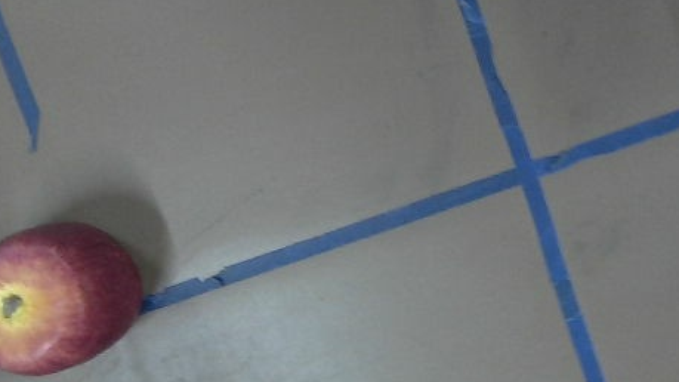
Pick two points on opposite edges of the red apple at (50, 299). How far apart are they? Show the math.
Real span ≈ 6.9 cm
Edges: (18, 234), (82, 362)
Apparent span = √((82 − 18)² + (362 − 234)²) = 143 px
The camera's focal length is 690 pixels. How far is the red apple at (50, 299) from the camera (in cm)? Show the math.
Distance from the camera = focal length × real span / apparent span = 690 × 6.9 / 143 = 33.3 cm
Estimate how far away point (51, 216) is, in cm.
38.1
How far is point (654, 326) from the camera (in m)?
0.378
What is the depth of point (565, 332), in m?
0.380
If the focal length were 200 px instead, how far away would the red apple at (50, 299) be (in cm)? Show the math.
Distance from the camera = focal length × real span / apparent span = 200 × 6.9 / 143 = 9.7 cm
